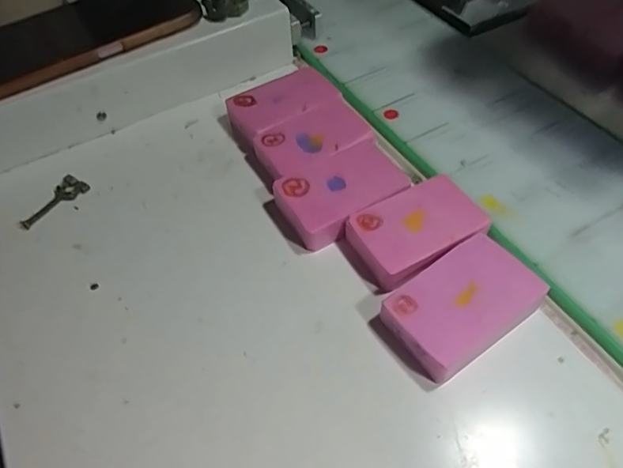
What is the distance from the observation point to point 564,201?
0.953ft

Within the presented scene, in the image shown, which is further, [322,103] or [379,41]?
[379,41]

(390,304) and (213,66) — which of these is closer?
(390,304)

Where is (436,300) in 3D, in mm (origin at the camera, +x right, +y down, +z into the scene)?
(60, 32, 238)

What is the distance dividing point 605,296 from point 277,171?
0.621ft

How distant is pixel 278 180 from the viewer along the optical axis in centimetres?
29.3

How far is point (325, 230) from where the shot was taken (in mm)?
272

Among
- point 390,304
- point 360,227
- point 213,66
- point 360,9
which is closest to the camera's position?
point 390,304

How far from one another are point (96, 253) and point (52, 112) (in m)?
0.108

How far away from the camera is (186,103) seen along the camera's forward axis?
0.371 meters

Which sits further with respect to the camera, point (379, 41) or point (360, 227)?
point (379, 41)

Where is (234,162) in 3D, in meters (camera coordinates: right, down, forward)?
(-0.051, -0.048, 0.332)

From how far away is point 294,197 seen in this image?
0.932ft

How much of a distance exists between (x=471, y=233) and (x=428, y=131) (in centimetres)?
9.6

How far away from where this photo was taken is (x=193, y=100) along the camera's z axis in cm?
37.3

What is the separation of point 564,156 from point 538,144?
0.057ft

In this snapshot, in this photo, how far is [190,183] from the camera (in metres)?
0.315

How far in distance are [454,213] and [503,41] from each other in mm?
212

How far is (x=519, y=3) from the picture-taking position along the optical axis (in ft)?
1.444

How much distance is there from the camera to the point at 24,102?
31.5 cm

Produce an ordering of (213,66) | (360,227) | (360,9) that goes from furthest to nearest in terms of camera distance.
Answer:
(360,9) > (213,66) > (360,227)

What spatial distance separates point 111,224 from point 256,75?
0.547 feet

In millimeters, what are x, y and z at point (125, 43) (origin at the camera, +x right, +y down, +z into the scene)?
(-123, -126, 329)
